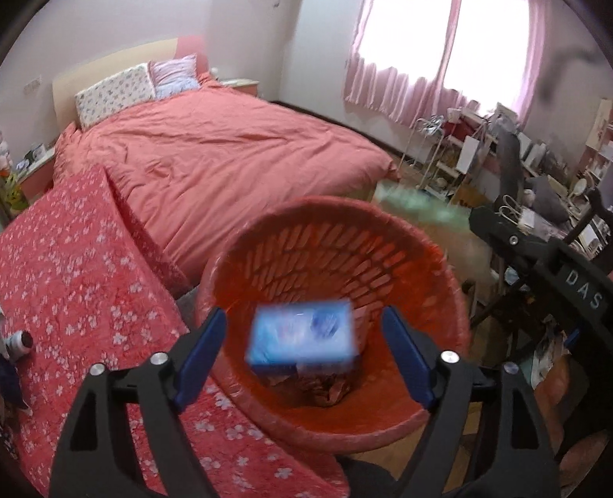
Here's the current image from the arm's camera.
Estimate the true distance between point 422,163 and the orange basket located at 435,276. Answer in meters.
2.100 m
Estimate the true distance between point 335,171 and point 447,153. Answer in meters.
1.312 m
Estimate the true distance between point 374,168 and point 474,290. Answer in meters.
0.800 m
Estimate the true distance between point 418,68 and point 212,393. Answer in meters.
2.322 m
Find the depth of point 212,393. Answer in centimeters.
12.8 cm
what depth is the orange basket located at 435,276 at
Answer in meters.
0.247 m
